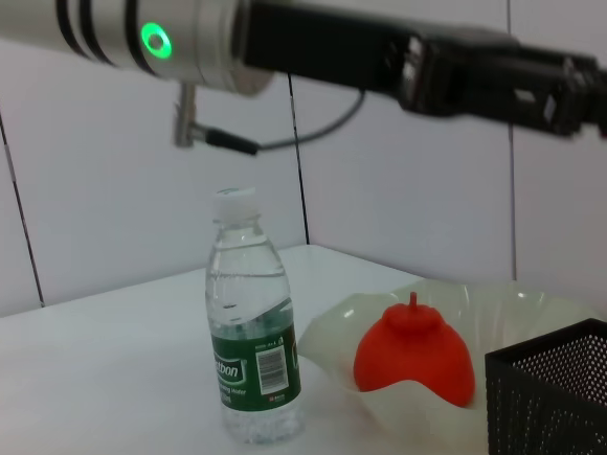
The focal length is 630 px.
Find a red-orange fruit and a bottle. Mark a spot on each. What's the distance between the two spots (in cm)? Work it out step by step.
Red-orange fruit: at (410, 353), depth ≈ 45.1 cm
Bottle: at (252, 335), depth ≈ 42.0 cm
Offset across the image ≈ 11.2 cm
Depth offset = 45.1 - 42.0 = 3.1 cm
Total distance = √(offset across the image² + depth offset²) = √(11.2² + 3.1²) = 11.6 cm
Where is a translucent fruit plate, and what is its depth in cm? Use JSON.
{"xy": [502, 313], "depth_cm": 53.3}
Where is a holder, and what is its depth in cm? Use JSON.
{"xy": [549, 413], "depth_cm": 26.4}
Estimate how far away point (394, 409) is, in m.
0.404
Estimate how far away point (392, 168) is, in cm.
78.2
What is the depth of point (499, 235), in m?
0.664
